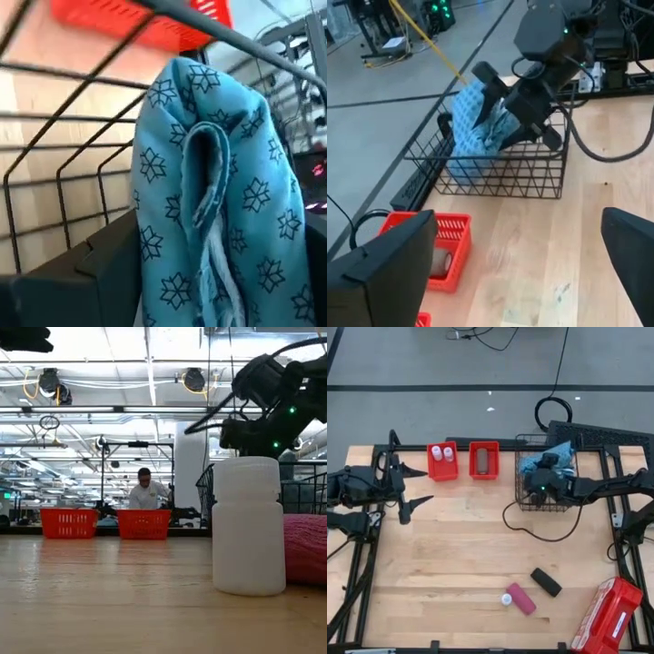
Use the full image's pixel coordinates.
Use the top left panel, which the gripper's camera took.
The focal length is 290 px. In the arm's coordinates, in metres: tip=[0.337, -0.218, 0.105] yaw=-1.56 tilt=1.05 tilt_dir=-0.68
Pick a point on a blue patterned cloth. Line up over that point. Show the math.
Blue patterned cloth: pixel (210, 182)
Where the gripper would land: (72, 238)
Gap right in the image ≈ -0.026 m, ignoring height (the point only appears right of the landing spot because of the viewpoint)
Gap up in the image ≈ 0.002 m
Image right, in the arm's axes = (cos(yaw), sin(yaw)) = (cos(-1.56), sin(-1.56)) = (0.011, -1.000)
Image up, in the arm's axes = (-sin(yaw), cos(yaw)) = (1.000, 0.011)
Move = gap right * image right + gap up * image up = -0.026 * (0.011, -1.000) + 0.002 * (1.000, 0.011) = (0.002, 0.026) m
Goal = tip + move = (0.337, -0.218) + (0.002, 0.026) = (0.339, -0.192) m
Length of the move = sqrt(0.002^2 + 0.026^2) = 0.026 m
Lined up before the move (within 0.02 m)? 0.026 >= 0.02, so no
